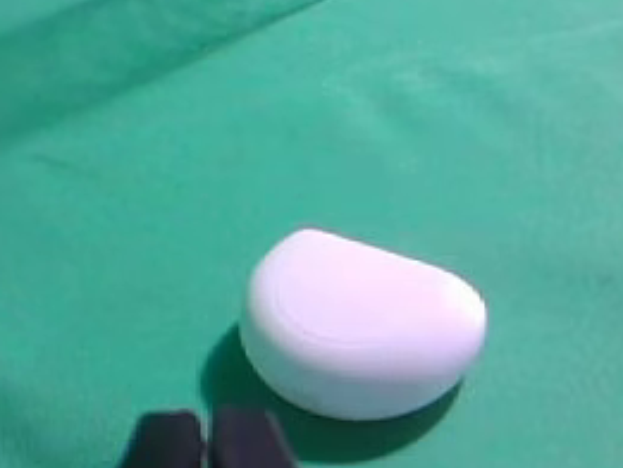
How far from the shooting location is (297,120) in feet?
1.222

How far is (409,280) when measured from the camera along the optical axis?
28.1 centimetres

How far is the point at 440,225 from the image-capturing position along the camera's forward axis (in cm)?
33.3

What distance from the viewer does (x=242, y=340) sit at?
310 millimetres

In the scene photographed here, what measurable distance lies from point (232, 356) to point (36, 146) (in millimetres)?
119

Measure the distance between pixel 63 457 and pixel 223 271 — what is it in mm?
71

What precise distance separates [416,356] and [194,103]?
0.148 m

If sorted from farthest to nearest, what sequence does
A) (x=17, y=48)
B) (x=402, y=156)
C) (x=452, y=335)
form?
(x=17, y=48), (x=402, y=156), (x=452, y=335)

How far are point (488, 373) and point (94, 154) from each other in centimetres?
15.2

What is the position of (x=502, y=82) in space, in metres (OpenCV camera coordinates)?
(0.058, -0.047, 0.370)

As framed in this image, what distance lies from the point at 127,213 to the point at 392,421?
0.370ft

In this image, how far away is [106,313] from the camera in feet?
1.073

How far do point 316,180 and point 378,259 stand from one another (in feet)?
0.227

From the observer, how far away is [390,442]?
0.936ft

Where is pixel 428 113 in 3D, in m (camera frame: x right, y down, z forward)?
(0.036, -0.037, 0.366)

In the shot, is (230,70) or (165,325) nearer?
(165,325)

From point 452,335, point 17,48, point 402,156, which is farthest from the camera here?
point 17,48

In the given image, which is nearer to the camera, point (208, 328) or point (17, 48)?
point (208, 328)

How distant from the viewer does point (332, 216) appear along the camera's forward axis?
34.2 cm

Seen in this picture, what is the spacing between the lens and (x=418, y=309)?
10.83 inches

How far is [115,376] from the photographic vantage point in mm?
311

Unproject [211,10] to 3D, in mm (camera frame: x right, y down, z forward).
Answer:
(-36, -81, 422)
